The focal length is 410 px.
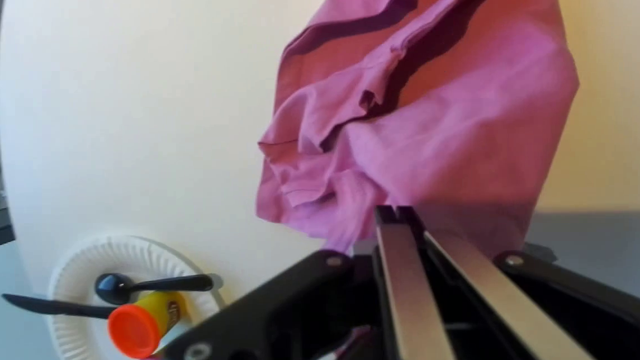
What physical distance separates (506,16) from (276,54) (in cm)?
16.8

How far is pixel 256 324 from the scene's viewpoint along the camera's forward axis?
9.0 centimetres

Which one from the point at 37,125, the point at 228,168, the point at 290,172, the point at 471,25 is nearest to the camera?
the point at 471,25

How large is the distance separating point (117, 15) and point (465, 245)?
0.37m

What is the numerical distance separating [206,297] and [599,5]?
1.278 feet

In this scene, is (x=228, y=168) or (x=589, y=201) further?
(x=228, y=168)

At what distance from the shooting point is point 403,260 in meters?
0.11

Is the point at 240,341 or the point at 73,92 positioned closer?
the point at 240,341

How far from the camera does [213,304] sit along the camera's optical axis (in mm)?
400

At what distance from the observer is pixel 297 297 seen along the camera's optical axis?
0.10m

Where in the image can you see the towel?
(480, 140)

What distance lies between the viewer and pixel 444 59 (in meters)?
0.27

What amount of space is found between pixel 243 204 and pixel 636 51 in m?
0.31

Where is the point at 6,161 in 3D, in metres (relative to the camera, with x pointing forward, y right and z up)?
(0.456, -0.348, 0.021)

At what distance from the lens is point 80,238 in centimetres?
44.7

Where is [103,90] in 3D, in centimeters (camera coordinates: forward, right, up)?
(38.9, -20.6, 8.5)

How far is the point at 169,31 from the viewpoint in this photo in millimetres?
351

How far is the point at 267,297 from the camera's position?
0.329ft
